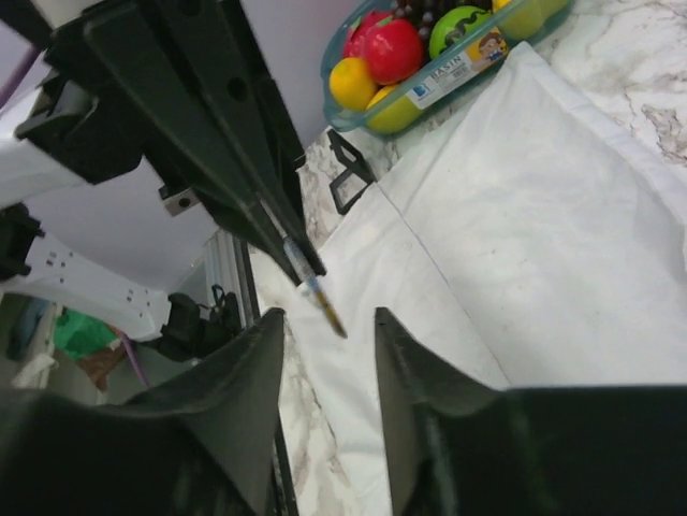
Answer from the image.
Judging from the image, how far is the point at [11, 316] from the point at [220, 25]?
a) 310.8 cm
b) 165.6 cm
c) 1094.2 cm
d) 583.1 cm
a
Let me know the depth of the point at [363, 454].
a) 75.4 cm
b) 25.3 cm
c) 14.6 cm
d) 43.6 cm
d
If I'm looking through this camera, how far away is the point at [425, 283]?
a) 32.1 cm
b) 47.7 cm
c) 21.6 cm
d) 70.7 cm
b
